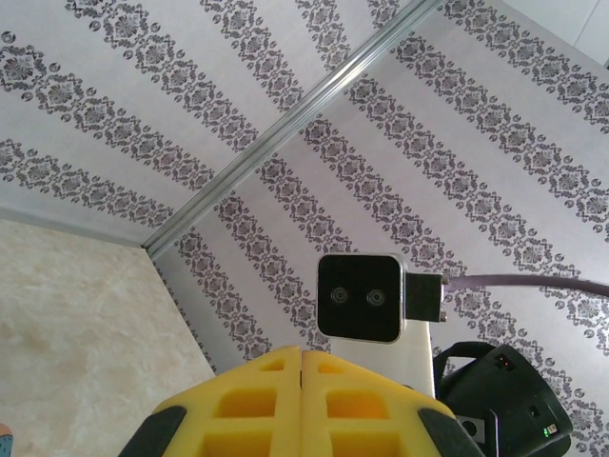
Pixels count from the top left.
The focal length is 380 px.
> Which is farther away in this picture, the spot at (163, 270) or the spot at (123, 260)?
the spot at (163, 270)
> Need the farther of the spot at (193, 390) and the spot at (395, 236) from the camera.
the spot at (395, 236)
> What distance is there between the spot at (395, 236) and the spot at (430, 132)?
0.229 meters
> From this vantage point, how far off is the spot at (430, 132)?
0.773 meters
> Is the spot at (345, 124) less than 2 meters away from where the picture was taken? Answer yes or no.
yes
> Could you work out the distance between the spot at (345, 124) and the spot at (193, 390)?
0.821 meters
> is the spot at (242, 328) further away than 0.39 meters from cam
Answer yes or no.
yes
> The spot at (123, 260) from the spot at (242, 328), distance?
0.286 meters
